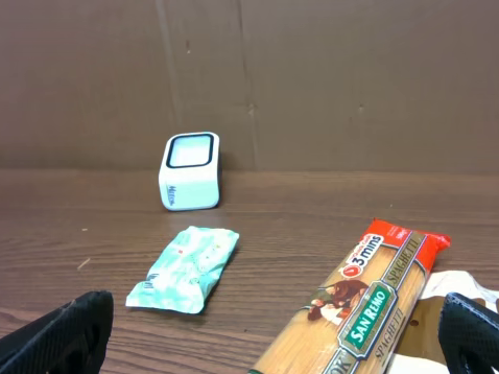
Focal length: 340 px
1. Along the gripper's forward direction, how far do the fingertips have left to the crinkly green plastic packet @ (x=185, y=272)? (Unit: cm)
21.2 centimetres
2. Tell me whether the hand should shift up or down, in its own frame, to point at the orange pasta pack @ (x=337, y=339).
down
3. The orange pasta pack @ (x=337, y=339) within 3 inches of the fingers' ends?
no
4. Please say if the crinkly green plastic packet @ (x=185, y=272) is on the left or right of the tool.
left
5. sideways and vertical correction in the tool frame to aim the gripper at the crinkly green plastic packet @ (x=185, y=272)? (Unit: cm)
9.4 centimetres left, 15.7 centimetres down
